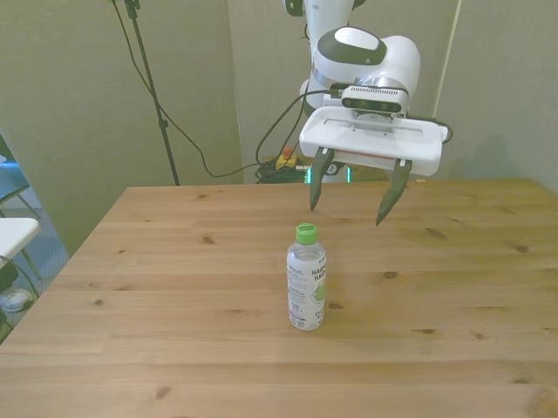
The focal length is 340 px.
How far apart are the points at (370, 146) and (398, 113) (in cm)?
7.2
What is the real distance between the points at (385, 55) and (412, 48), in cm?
6.5
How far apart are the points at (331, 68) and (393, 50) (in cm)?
10.6
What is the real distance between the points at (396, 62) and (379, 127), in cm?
11.9
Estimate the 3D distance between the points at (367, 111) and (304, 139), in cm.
10.0
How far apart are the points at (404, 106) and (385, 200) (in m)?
0.166
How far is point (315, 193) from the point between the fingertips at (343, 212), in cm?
4.6
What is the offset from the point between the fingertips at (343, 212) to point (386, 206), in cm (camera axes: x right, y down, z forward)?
5.1, -0.7, -1.5
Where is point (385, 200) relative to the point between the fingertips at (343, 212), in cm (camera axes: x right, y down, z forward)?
5.0, -1.4, -1.5
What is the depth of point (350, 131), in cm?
50.2
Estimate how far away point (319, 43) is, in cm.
53.8
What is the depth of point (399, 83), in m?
0.512
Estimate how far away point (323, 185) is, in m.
0.477
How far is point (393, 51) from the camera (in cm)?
54.5
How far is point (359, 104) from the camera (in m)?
0.511
